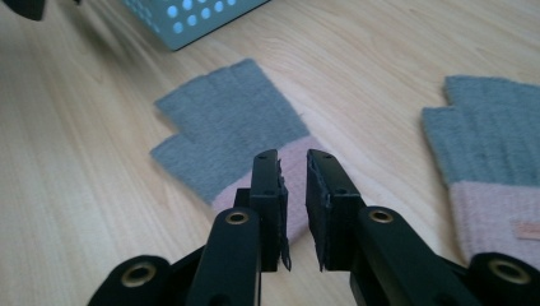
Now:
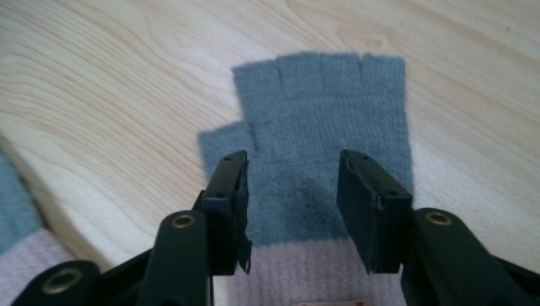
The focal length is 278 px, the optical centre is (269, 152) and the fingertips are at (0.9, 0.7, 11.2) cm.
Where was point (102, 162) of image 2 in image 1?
[340, 112]
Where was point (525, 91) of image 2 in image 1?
out of view
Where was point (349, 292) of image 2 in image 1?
out of view
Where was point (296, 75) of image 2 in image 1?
[494, 90]
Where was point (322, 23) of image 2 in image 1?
[507, 65]
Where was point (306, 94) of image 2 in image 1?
[503, 103]
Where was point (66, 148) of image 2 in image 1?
[314, 98]
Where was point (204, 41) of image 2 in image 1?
[415, 58]
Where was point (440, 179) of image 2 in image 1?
out of view
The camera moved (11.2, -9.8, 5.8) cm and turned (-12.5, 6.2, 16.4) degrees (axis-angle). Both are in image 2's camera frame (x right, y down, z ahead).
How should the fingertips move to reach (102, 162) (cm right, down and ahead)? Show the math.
Same point in image 1: (340, 112)
Lens distortion: small
With the camera's turn undone = (340, 112) rotated by (12.5, -6.2, -16.4) degrees = (289, 34)
Parallax in x = 289 - 102 = 187 px
Pixels from centre = 289 - 269 = 20 px
Depth = (focal length × move right - pixels from centre × move ahead) / parallax = (278 × 11.2 - 20 × 5.8) / 187 = (3113.6 - 116) / 187 = 2997.6 / 187 = 16.0 cm
Right of the camera = (x - centre x) × depth / focal length = (102 - 269) × 16.0 / 278 = -9.6 cm
Down from the camera = (y - centre y) × depth / focal length = (162 - 152) × 16.0 / 278 = 0.6 cm
Offset = (right, down, depth) - fingertips = (-9.6, 0.6, 16.0) - (0.9, 0.7, 11.2) = (-10.5, -0.1, 4.8) cm
Between the fingers? no
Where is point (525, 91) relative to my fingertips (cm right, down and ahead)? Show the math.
Same point in image 1: out of view, so can't triangulate
Depth ≈ 15.7 cm
Right of the camera ≈ 14.6 cm
Down from the camera ≈ -3.5 cm
Offset = (right, down, depth) - fingertips = (14.6, -3.5, 15.7) - (0.9, 0.7, 11.2) = (13.7, -4.2, 4.5) cm
Between the fingers? no
